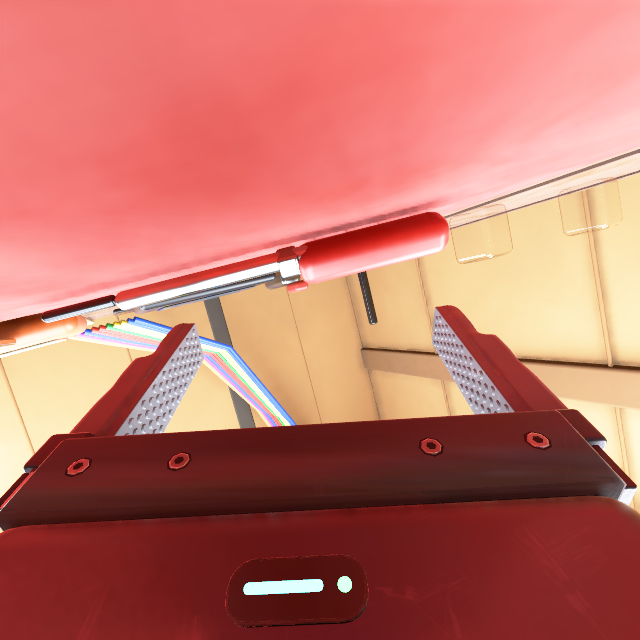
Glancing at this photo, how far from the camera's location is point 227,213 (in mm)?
83

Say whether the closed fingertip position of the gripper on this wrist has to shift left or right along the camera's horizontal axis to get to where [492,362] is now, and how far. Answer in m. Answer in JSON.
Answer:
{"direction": "right", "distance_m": 0.059}

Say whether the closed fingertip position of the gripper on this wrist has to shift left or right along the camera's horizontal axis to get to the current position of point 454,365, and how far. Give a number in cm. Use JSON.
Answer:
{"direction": "right", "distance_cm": 5.5}

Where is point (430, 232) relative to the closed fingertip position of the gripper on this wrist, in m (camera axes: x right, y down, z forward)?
(0.051, -0.045, -0.013)

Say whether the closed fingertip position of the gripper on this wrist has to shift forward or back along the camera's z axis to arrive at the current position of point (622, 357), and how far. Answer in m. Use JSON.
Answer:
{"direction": "forward", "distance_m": 0.635}

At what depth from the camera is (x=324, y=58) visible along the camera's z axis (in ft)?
0.111

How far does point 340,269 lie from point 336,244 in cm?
1.1

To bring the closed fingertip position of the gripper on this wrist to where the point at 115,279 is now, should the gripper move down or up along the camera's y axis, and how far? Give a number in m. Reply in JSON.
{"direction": "up", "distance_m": 0.023}

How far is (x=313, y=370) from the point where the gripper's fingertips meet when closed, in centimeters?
134.9

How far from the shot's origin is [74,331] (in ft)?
1.135

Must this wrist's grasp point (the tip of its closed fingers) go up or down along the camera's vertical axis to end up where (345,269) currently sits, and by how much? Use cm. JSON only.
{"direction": "up", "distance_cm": 2.9}

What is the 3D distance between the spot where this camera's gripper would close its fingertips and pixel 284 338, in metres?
1.276

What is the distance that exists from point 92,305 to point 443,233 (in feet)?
0.526

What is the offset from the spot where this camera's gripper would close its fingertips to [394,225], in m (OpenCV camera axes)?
(0.035, -0.049, -0.010)

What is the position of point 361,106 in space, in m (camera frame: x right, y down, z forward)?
(0.006, -0.028, 0.046)

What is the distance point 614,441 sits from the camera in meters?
0.860

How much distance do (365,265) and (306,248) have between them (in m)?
0.028

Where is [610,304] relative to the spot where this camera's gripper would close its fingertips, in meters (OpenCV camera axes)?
(0.670, -0.042, 0.627)

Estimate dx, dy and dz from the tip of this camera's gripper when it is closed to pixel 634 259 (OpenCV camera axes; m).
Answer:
(0.674, -0.135, 0.571)

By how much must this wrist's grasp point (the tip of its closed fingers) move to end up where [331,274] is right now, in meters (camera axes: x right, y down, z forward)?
(0.007, -0.027, -0.007)
